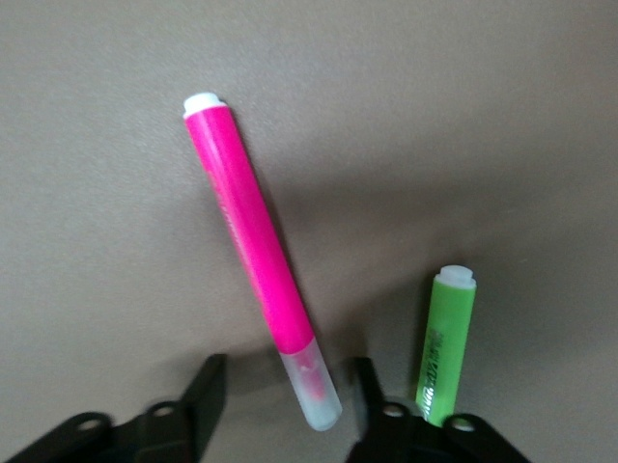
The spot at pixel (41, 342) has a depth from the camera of 5.9 in.
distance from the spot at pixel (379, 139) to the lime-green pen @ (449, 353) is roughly 3.4 in
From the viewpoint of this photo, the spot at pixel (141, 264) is 5.7 in away.
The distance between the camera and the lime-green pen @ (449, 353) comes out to 5.7 in.
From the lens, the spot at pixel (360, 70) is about 5.3 in away.
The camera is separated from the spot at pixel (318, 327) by 6.0 in.
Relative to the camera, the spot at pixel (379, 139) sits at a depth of 5.5 in.
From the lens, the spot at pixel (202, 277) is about 5.8 in away.
